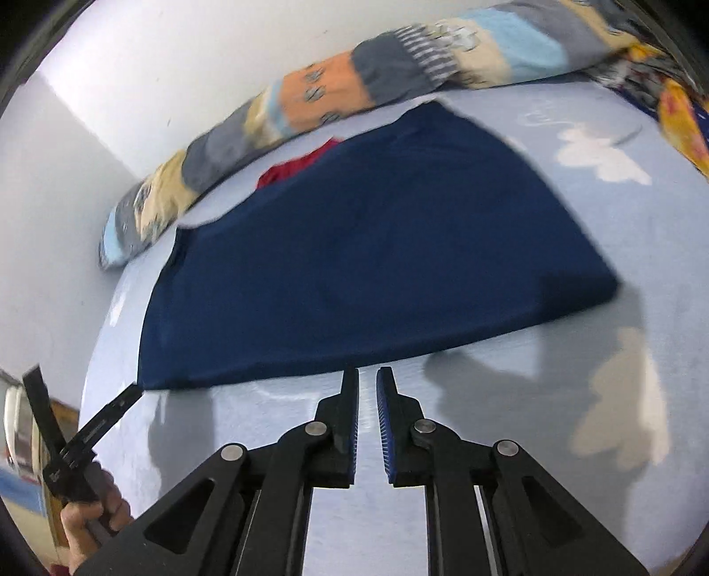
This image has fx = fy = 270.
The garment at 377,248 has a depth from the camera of 21 centimetres.
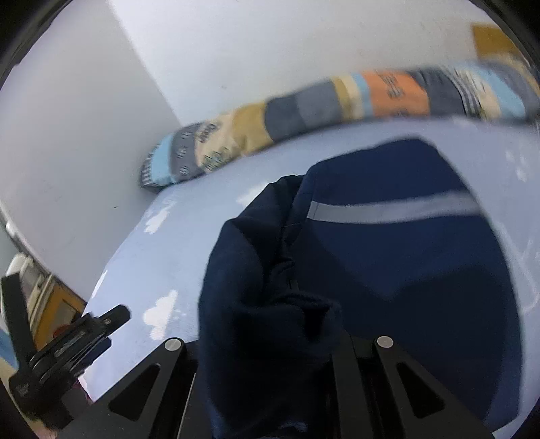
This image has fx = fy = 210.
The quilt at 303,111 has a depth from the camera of 48 centimetres.
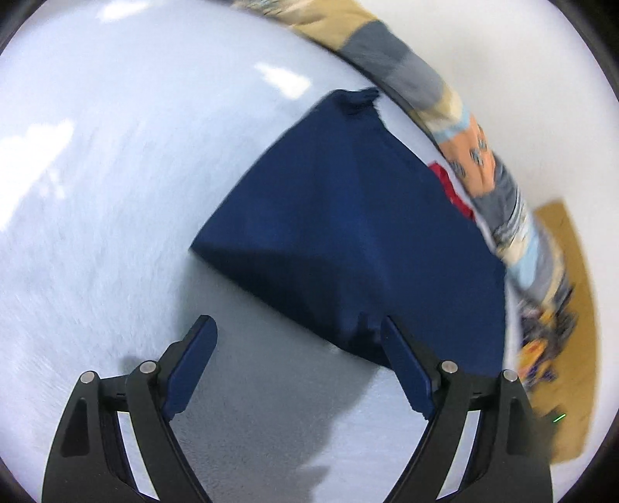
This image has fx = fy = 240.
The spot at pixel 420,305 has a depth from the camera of 19 centimetres.
